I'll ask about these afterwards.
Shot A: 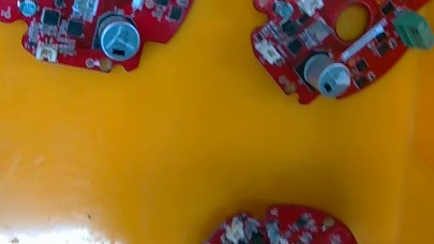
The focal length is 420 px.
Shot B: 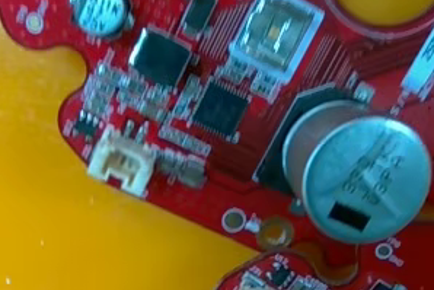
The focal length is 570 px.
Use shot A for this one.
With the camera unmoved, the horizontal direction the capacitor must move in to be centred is left.
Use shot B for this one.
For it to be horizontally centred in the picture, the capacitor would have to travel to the left.
